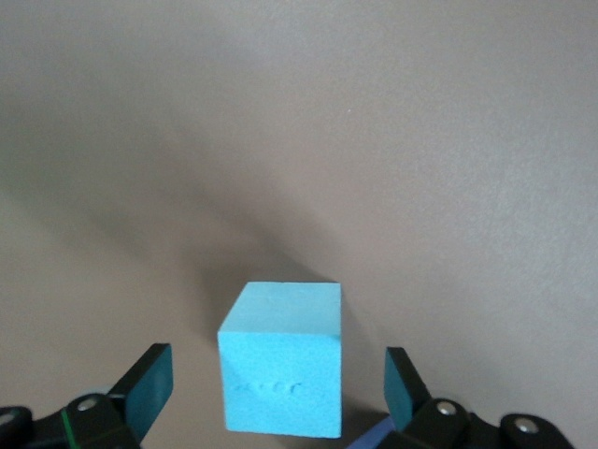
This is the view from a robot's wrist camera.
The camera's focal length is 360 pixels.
Pixel (176, 70) is at a depth of twenty centimetres.
In this image, the depth of the light blue block at (283, 357) is roughly seventeen centimetres.
The Euclidean distance from pixel (232, 141) to the light blue block at (283, 357) measures twelve centimetres.
The actual distance between pixel (8, 139) and pixel (402, 191) is close to twenty-four centimetres.
Pixel (462, 307) appears at a camera distance of twenty-two centimetres.
The distance between the lens and pixel (410, 428) is nine centimetres.
